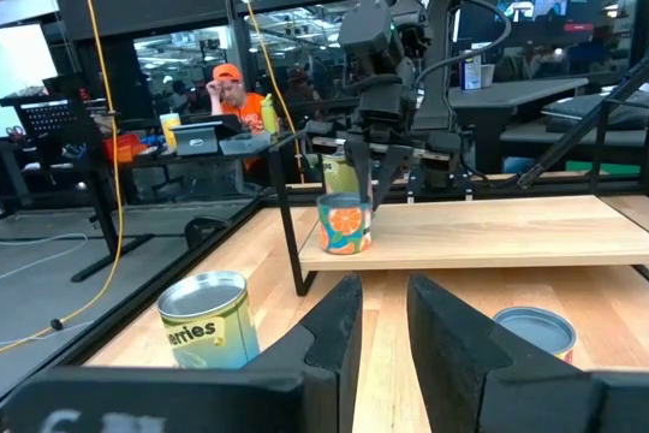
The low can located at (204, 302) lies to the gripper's left.
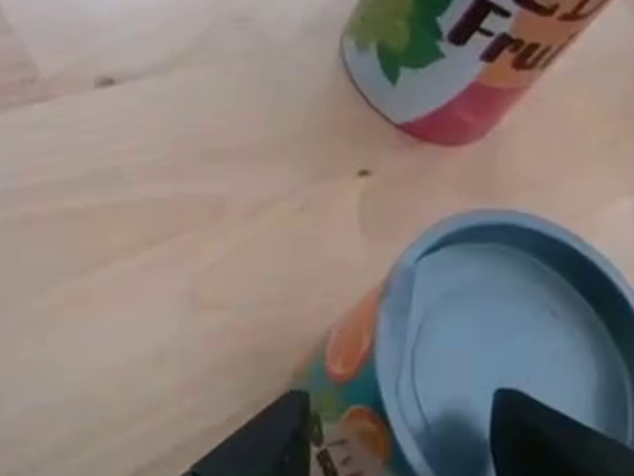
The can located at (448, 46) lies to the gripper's right.
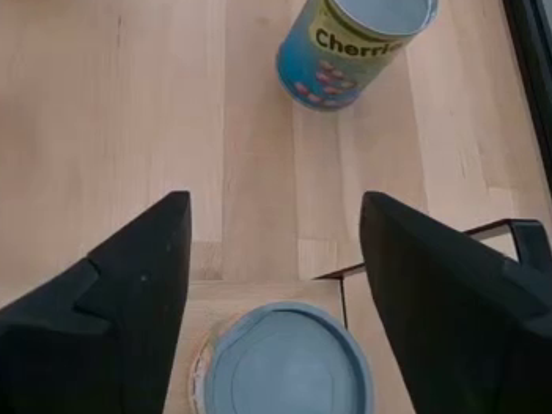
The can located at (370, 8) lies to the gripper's right.
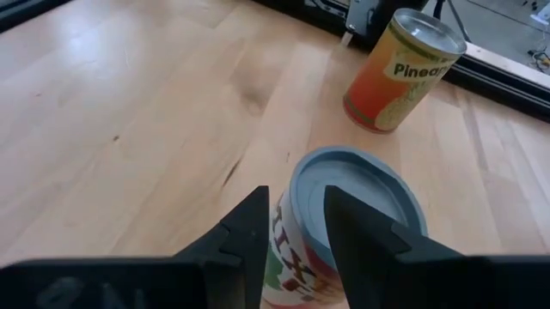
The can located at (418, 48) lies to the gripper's right.
